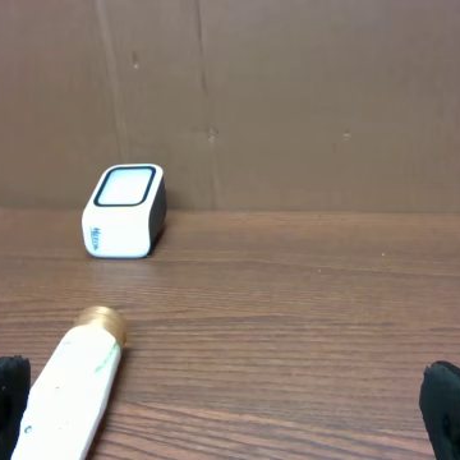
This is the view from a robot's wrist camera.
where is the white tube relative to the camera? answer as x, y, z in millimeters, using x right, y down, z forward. -110, 119, 289
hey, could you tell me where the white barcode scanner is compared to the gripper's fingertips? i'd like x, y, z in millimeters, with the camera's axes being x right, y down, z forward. -126, -56, 428
